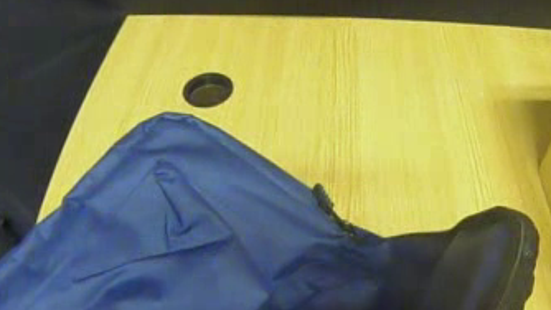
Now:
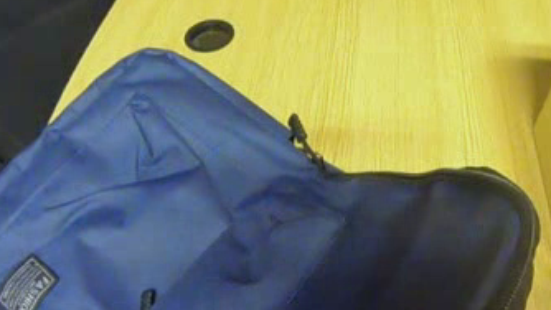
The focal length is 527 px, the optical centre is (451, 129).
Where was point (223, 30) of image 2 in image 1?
[221, 83]
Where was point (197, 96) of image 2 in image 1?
[221, 162]
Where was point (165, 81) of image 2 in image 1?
[188, 147]
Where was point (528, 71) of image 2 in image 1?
[529, 113]
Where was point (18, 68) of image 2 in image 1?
[8, 122]
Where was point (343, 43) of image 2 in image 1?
[346, 92]
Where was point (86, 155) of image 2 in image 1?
[113, 225]
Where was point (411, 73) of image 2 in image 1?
[416, 119]
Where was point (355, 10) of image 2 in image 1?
[353, 57]
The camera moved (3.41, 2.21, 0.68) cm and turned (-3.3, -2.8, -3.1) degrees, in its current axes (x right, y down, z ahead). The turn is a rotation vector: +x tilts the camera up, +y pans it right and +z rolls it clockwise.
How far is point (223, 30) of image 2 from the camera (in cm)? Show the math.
Same point in image 1: (221, 83)
Lens distortion: too large to triangulate
Depth by eye: about 54.6 cm
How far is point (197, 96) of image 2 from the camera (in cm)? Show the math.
Same point in image 1: (221, 162)
Lens distortion: too large to triangulate
Depth by eye: about 35.2 cm
